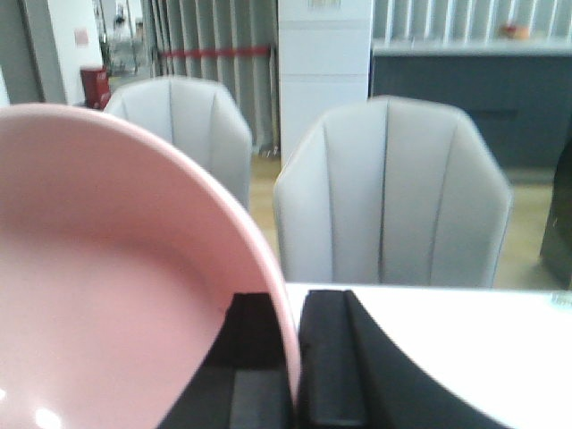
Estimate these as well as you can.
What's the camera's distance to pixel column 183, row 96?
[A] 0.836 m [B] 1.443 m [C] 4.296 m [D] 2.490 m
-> [B] 1.443 m
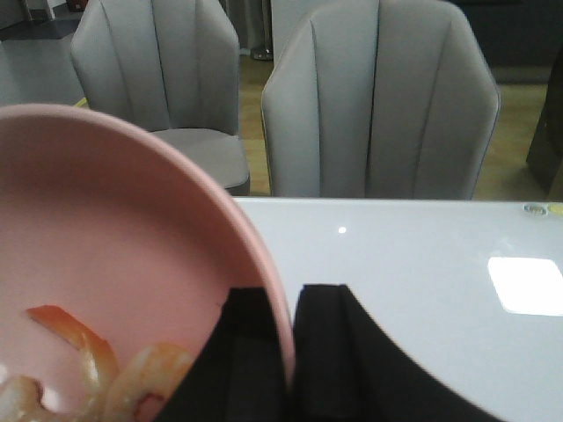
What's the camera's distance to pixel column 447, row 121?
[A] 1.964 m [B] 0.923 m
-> [B] 0.923 m
